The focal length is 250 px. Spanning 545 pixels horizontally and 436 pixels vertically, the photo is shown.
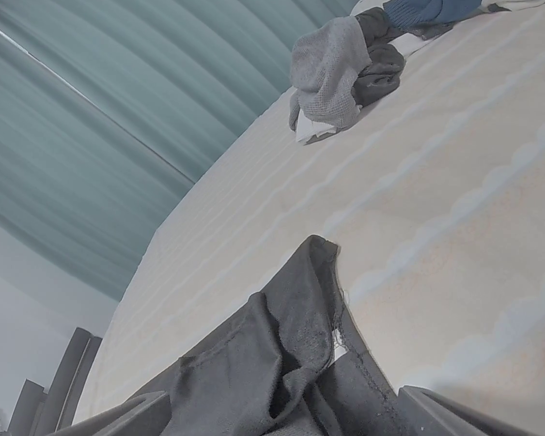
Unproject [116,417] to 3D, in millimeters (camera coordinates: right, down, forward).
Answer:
(-50, 58, 54)

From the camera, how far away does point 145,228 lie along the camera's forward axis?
1.857 meters

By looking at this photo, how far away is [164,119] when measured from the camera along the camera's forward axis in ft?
4.847

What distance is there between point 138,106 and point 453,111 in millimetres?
1676

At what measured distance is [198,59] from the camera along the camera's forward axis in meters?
1.322

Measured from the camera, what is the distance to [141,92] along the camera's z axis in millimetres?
1381

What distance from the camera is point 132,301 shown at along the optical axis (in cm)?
76.6

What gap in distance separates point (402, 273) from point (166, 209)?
6.075 feet

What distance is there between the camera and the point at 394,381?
0.102m

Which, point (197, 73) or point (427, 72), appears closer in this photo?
point (427, 72)

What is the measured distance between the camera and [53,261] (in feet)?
6.436

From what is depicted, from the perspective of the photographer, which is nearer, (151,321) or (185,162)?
(151,321)

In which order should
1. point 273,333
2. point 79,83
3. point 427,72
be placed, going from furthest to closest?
point 79,83 → point 427,72 → point 273,333

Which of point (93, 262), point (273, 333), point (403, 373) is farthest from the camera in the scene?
point (93, 262)

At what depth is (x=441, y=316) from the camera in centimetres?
10.8

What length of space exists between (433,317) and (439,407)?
6.3cm

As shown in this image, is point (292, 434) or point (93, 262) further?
point (93, 262)

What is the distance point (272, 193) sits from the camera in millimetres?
391

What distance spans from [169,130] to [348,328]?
165.6 cm

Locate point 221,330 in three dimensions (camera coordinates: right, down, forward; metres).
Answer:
(-0.051, 0.108, 0.227)

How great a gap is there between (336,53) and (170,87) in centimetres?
138.3

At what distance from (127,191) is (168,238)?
1034mm

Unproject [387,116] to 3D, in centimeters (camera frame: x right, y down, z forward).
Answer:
(13.6, -12.6, 28.5)
